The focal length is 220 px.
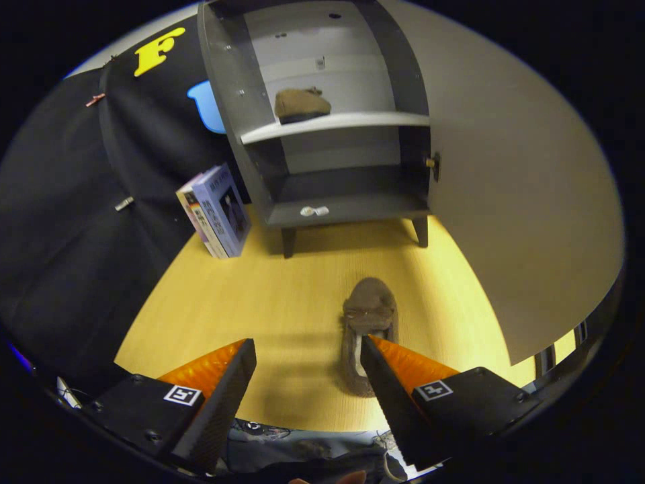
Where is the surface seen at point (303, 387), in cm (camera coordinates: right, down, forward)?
(-2.7, 27.1, 28.4)

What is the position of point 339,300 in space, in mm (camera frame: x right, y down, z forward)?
(36, 133, 428)

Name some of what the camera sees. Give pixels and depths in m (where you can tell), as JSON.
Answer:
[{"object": "brown fuzzy cloth shoe", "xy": [368, 316]}, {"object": "black cloth wall", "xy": [74, 222]}, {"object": "yellow wooden floor", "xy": [275, 302], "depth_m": 0.447}, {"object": "pale purple box", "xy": [218, 212], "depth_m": 0.496}, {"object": "grey cabinet", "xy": [336, 121], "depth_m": 0.331}]

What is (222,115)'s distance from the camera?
28.7cm

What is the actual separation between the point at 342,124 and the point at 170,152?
667 mm

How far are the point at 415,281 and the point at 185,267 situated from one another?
25.73 inches

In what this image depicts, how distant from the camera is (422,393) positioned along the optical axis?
61 millimetres

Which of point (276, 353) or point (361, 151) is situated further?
point (361, 151)

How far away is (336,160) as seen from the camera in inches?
25.43

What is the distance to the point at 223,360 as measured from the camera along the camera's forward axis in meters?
0.099

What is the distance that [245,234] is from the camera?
64.2 centimetres

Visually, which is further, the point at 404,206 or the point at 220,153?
the point at 220,153

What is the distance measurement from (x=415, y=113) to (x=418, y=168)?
0.520 feet

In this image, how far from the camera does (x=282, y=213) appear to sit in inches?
19.64

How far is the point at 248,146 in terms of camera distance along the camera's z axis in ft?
1.208

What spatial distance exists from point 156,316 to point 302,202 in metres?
0.532

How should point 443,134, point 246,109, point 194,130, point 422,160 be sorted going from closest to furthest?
1. point 443,134
2. point 246,109
3. point 422,160
4. point 194,130

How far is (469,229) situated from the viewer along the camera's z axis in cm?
28.3
